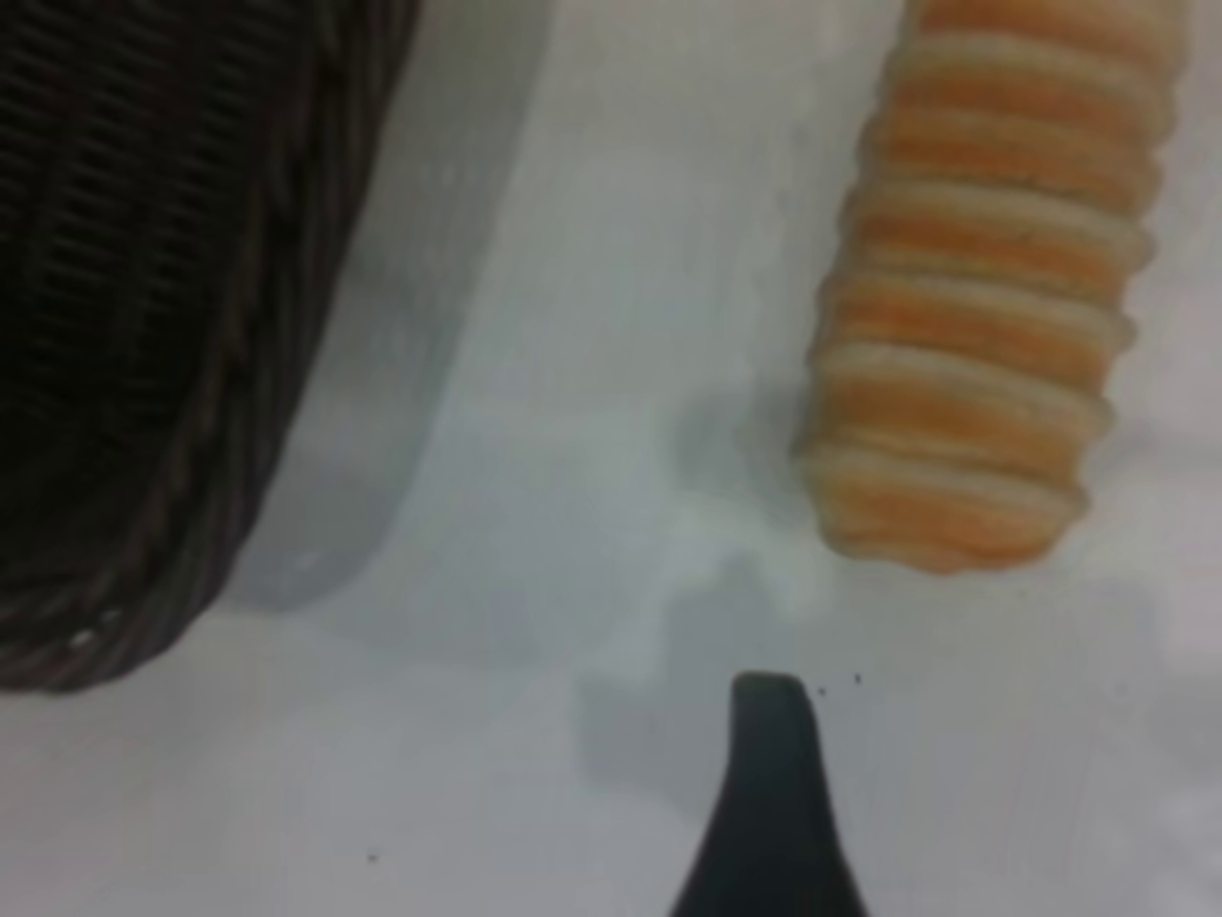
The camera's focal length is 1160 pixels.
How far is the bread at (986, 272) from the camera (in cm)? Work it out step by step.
Actual span: about 5.6 cm
Edges: (845, 244), (1122, 299)
Apparent span = sqrt((1122 - 845)^2 + (299 - 244)^2) = 282 px
Distance = focal length * actual span / apparent span = 1160 * 5.6 / 282 = 23.0 cm
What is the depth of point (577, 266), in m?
0.277
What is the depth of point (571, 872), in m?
0.270
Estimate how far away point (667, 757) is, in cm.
27.0
